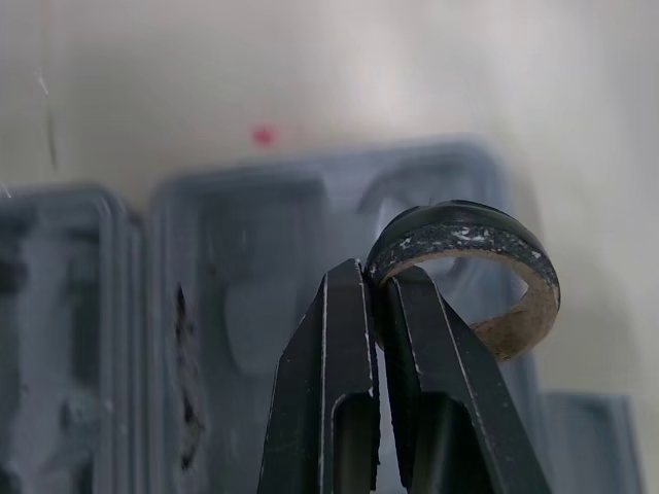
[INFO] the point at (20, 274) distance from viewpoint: 15 cm
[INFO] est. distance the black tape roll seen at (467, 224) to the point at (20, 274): 16 cm
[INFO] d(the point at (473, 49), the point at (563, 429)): 13 cm
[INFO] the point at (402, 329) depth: 7 cm
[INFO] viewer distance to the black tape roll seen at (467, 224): 7 cm
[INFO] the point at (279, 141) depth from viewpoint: 16 cm
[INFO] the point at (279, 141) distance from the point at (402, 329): 11 cm
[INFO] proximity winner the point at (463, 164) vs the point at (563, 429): The point at (563, 429)
